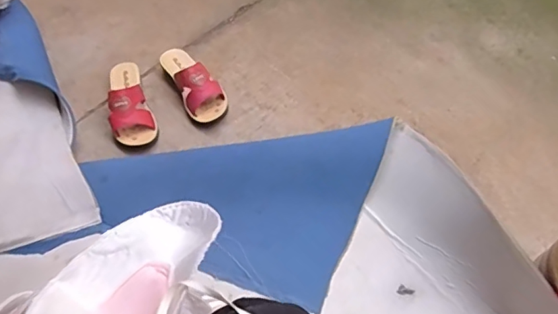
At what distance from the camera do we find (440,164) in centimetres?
88.8

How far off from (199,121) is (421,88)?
1.647 ft

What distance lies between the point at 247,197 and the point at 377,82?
0.451 m

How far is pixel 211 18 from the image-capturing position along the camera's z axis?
1.245 metres

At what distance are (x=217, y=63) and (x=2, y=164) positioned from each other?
493 mm

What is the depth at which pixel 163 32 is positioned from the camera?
1215mm

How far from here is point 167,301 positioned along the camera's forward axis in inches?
17.77

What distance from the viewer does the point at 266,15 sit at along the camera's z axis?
4.144 ft

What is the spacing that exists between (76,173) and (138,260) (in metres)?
0.461

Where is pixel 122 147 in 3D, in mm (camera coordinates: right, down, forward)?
(-318, -19, 1015)

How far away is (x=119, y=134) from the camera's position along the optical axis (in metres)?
1.003

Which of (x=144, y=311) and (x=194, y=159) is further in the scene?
(x=194, y=159)

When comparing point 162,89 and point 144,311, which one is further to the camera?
point 162,89

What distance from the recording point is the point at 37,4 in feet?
4.157

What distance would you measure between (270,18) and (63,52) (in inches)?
19.88

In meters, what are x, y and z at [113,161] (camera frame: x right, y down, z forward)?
(-0.311, 0.008, 0.938)

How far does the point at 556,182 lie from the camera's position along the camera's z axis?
37.32 inches

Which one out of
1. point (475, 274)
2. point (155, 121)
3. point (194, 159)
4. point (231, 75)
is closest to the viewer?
point (475, 274)

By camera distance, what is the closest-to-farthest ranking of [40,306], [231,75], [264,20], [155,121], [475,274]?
1. [40,306]
2. [475,274]
3. [155,121]
4. [231,75]
5. [264,20]

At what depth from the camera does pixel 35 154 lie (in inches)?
37.65

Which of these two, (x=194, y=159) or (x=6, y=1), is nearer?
(x=194, y=159)

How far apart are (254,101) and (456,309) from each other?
0.565 meters

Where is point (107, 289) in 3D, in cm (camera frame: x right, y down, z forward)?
(-17.8, 13.8, 51.9)
